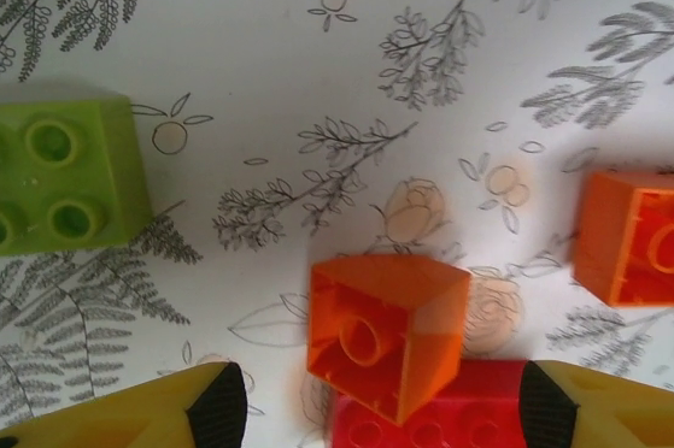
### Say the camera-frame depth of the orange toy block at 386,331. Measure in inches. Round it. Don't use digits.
four inches

